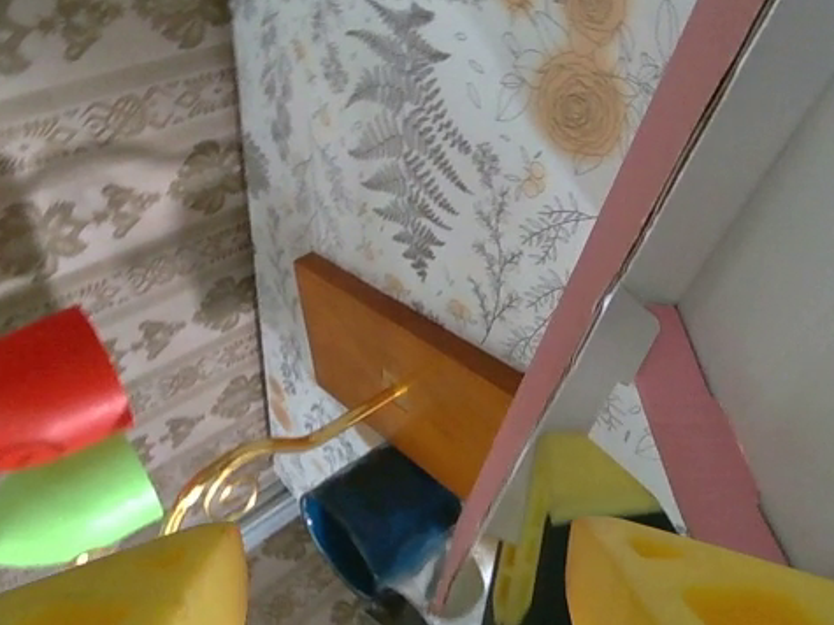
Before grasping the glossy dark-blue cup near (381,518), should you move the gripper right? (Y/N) N
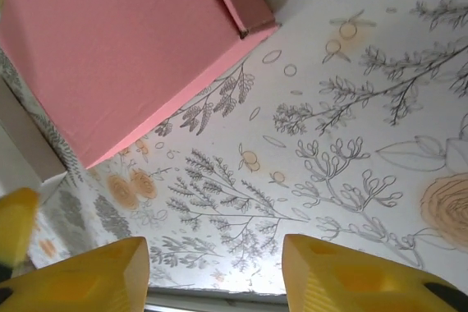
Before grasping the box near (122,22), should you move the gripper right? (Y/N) N
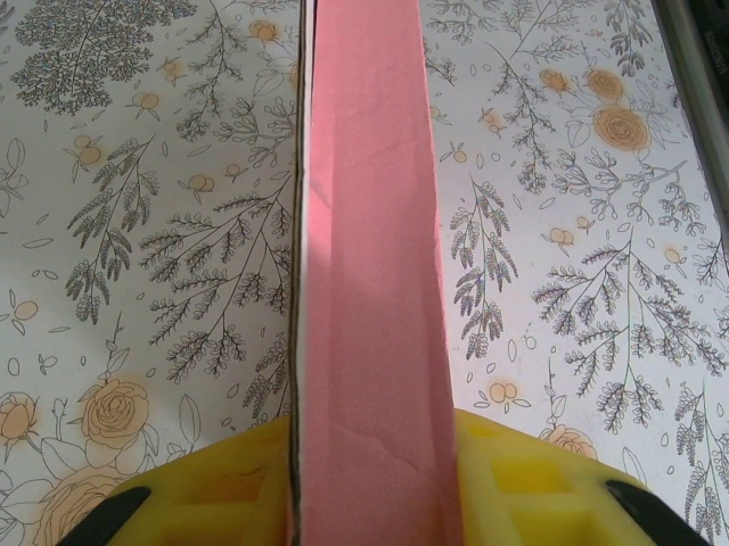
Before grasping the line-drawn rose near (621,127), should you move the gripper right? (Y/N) Y
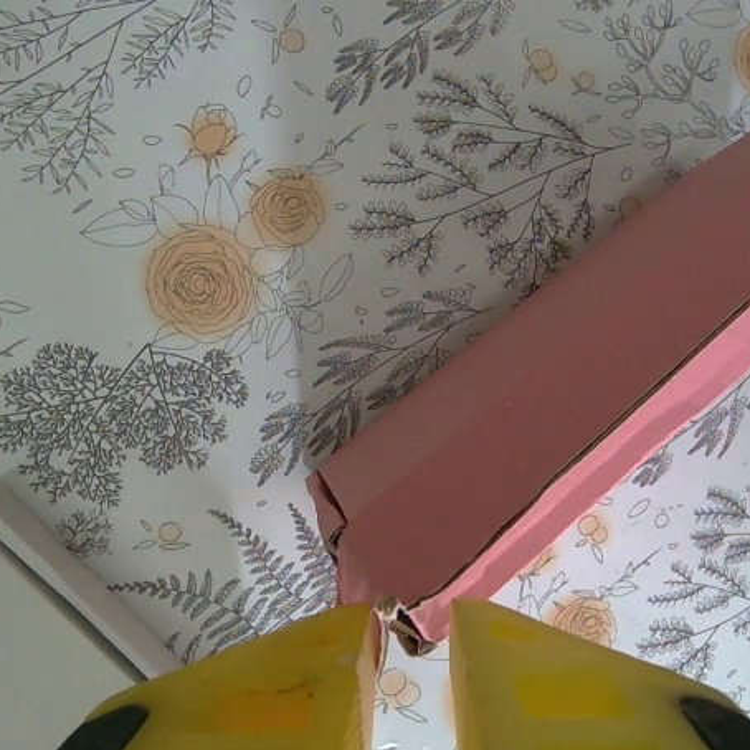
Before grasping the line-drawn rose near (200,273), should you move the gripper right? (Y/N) N
